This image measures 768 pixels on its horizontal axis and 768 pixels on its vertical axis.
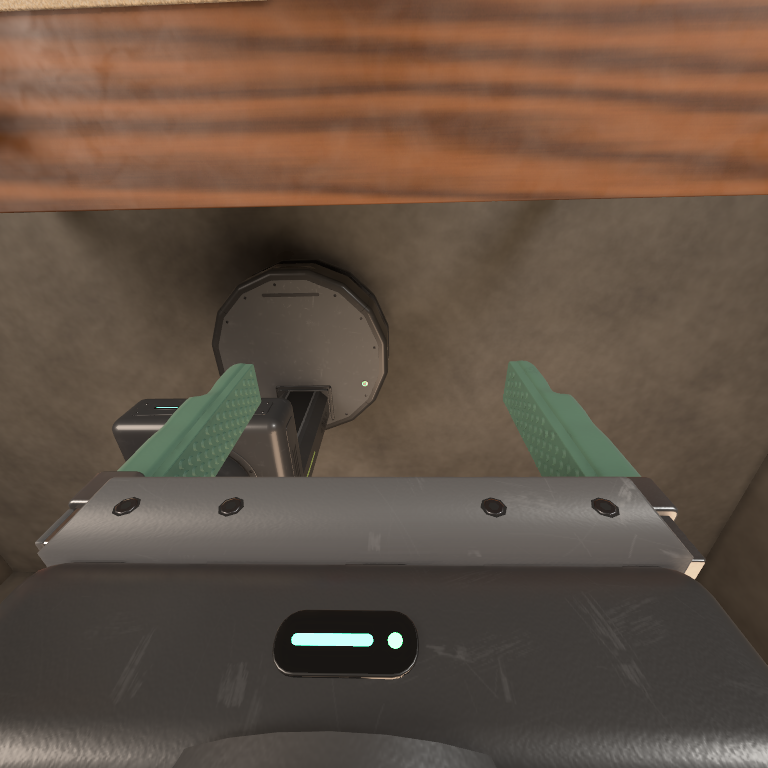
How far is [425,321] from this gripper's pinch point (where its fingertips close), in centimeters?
119.9

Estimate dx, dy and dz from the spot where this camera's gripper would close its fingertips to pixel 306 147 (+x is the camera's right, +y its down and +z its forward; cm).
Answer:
(-8.6, -26.7, 24.8)

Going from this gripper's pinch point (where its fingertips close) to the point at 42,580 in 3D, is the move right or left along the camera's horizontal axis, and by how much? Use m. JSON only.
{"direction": "left", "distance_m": 0.052}

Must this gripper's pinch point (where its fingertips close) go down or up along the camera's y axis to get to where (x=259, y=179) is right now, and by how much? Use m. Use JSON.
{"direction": "up", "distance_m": 0.240}

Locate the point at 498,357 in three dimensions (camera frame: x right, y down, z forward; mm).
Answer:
(438, -101, 1391)

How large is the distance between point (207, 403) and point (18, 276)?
174.0 centimetres

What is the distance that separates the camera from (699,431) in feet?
5.00

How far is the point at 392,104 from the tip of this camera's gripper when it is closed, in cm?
37.7

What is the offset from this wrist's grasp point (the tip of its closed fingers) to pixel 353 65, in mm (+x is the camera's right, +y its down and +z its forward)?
(-30, -329, 213)

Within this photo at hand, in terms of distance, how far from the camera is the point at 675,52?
0.37m

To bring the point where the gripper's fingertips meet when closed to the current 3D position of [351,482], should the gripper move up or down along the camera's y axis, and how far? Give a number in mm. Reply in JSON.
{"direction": "down", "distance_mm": 21}

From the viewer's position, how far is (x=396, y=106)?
0.39 metres

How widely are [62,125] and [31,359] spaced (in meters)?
1.48

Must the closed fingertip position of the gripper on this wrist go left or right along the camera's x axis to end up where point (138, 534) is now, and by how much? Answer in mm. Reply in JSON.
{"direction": "left", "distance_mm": 42}

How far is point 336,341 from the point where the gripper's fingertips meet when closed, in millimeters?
964

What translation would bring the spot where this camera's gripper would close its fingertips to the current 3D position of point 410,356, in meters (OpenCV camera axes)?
(0.103, -0.105, 1.234)

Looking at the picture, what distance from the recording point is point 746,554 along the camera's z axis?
1667 millimetres

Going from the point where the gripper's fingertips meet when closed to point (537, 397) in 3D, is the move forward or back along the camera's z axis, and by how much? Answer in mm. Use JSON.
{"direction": "back", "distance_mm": 34}

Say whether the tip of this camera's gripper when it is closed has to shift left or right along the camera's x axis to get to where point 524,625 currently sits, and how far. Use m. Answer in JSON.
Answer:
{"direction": "right", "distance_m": 0.021}

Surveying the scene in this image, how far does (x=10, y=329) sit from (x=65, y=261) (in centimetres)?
40.5
